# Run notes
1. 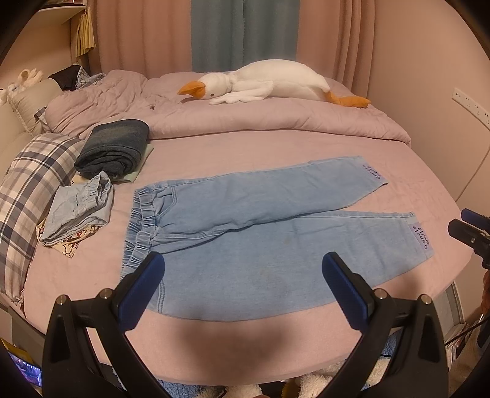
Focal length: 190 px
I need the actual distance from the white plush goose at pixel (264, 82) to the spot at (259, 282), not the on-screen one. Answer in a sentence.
My estimate is 28.9 inches.
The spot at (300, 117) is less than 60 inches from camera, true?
yes
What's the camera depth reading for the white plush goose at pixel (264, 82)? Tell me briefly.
About 26.6 inches from the camera.
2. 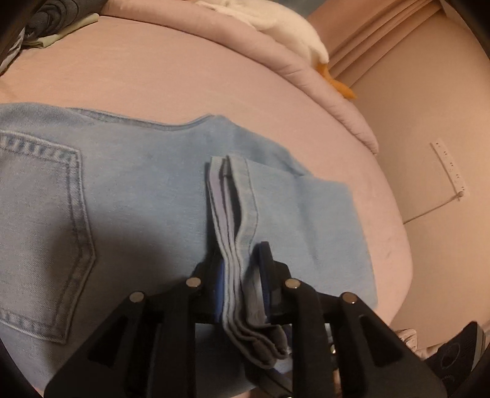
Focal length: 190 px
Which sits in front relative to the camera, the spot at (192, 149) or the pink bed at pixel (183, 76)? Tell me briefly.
The spot at (192, 149), by the look of it.
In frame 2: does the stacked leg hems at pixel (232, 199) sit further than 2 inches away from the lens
yes
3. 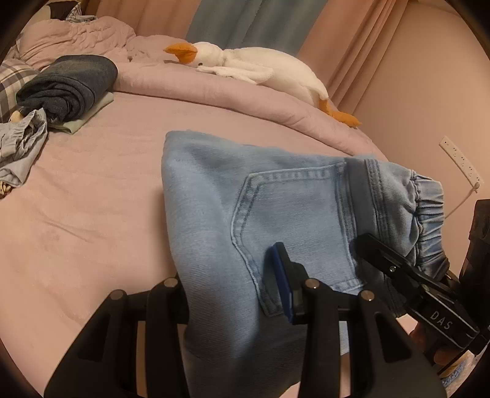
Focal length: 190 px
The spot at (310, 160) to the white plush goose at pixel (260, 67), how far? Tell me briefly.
Around 24.6 inches, point to point.
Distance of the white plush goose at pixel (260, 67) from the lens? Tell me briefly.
Looks like 22.2 inches.
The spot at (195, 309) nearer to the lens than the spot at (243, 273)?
yes
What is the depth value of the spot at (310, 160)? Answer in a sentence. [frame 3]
The spot at (310, 160) sits about 5.2 inches away.
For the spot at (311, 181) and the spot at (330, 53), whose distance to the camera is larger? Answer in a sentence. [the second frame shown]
The spot at (330, 53) is more distant.
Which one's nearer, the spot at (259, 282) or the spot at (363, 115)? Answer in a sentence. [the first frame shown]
That would be the spot at (259, 282).
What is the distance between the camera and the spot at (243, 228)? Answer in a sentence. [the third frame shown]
It's 4.4 inches away.
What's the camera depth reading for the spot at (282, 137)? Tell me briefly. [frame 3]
Roughly 18.8 inches.
